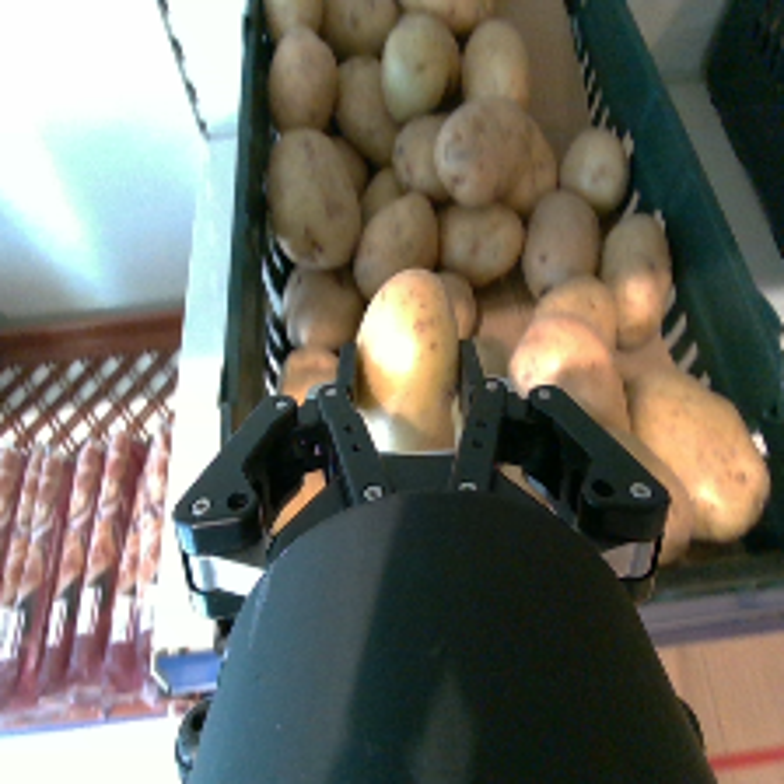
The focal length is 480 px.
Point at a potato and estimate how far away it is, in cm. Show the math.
Location: (404, 236)
Edge pixels: (355, 263), (436, 222)
Size in the image = sqrt((436 - 355)^2 + (263 - 222)^2) = 91 px
True size: about 7.8 cm
Depth = focal length * true size / size in the image = 480 * 7.8 / 91 = 41.1 cm
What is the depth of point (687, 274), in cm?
38.2
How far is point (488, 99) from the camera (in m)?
0.42
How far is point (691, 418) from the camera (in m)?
0.31
